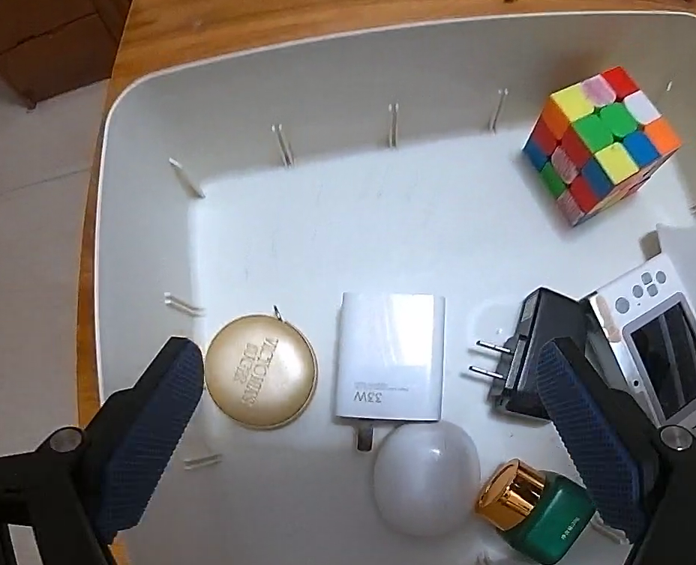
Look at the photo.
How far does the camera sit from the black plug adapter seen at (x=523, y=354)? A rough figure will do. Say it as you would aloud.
One hundred ninety-two millimetres.
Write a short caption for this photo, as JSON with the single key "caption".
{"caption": "A gripper over a white bin holding a puzzle cube, chargers, a green bottle and other small items"}
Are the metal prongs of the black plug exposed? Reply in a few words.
Yes, they are exposed.
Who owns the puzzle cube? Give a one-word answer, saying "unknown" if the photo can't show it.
Unknown
